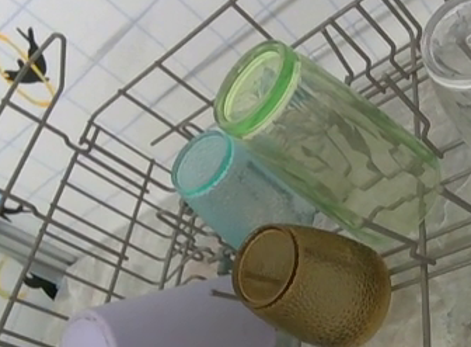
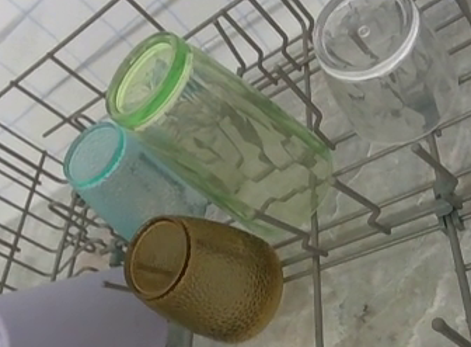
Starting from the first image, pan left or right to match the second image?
right
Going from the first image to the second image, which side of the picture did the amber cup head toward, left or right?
left
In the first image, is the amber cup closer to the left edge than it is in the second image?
no
